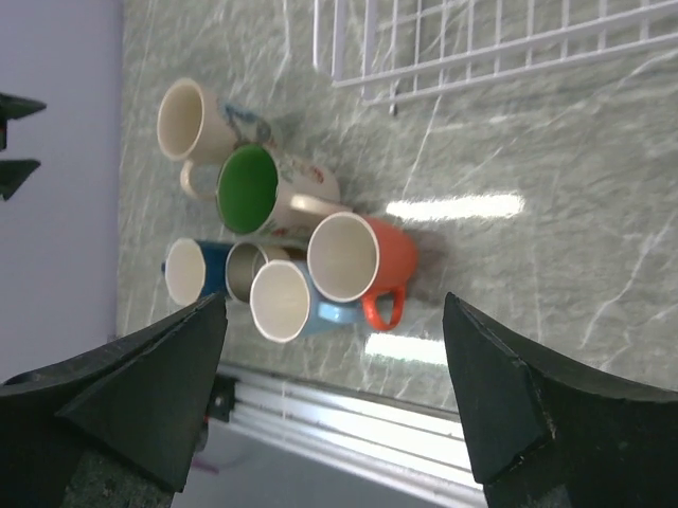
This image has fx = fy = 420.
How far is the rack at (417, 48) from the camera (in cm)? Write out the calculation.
Physical size: about 34.5 cm
Edge pixels: (313, 53), (630, 53)
Size in pixels = 630 - 313 = 317 px
Distance = focal length * physical size / size in pixels = 420 * 34.5 / 317 = 45.7 cm
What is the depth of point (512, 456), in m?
0.084
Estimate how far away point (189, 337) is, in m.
0.115
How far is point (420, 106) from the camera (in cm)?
45.6
